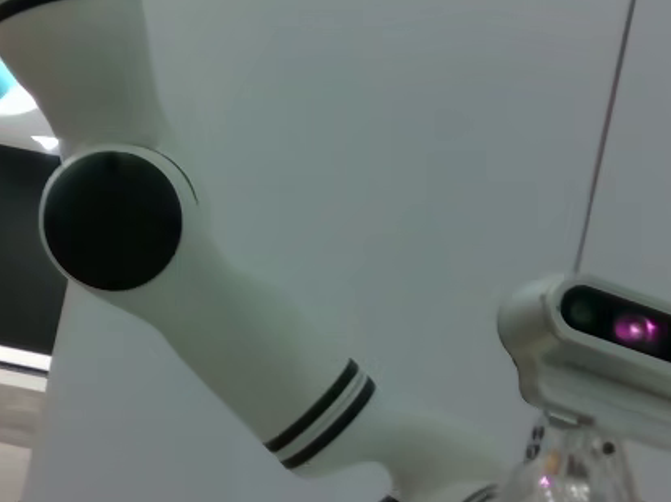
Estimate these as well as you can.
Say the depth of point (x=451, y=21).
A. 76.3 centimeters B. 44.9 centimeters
A. 76.3 centimeters
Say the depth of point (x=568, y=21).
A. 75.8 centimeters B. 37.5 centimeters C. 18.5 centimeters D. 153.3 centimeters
A. 75.8 centimeters
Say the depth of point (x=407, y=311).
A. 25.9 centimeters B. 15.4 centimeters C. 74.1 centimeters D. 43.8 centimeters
C. 74.1 centimeters
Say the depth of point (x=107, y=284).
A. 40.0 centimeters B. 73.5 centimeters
A. 40.0 centimeters
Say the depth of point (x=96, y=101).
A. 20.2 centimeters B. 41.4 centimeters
B. 41.4 centimeters
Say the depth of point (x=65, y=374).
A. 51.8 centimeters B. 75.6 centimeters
B. 75.6 centimeters
